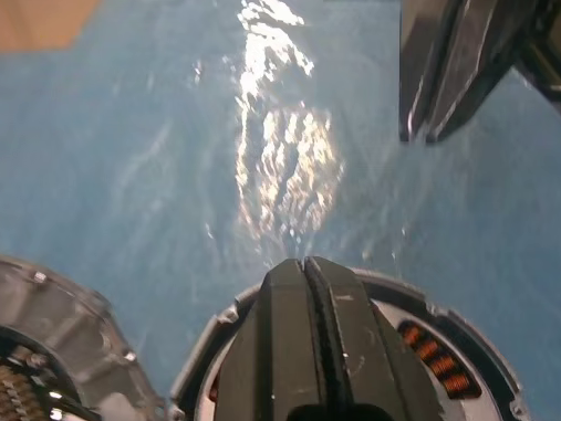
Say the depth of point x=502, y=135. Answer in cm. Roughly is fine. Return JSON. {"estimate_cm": 27}
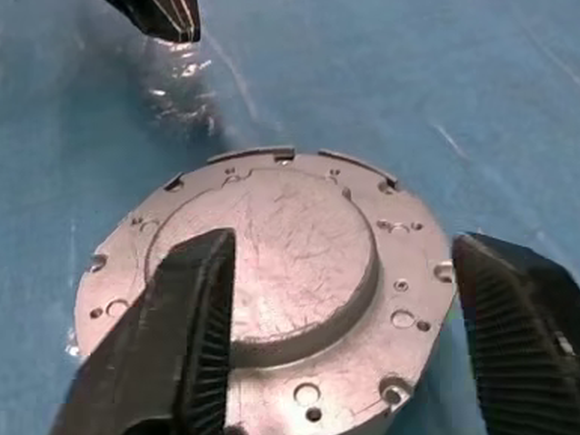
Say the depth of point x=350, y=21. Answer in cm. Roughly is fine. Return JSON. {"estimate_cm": 31}
